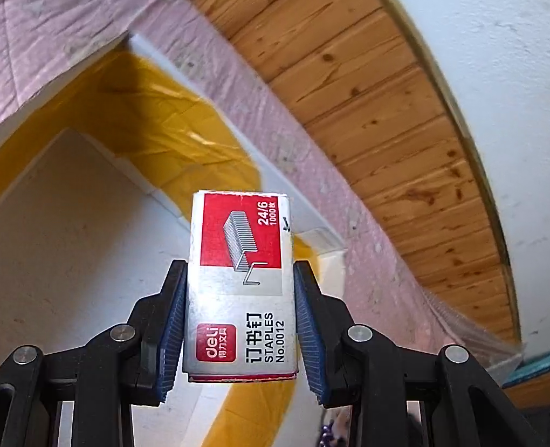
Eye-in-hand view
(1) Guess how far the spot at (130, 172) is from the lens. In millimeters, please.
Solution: 252 millimeters
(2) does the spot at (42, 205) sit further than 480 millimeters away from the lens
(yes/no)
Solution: no
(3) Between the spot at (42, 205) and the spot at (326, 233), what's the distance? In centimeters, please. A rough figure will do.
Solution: 21 centimeters
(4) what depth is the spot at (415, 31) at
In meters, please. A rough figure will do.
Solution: 0.37 meters
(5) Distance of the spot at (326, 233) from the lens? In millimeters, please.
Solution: 254 millimeters
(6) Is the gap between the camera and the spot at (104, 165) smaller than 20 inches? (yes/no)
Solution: yes
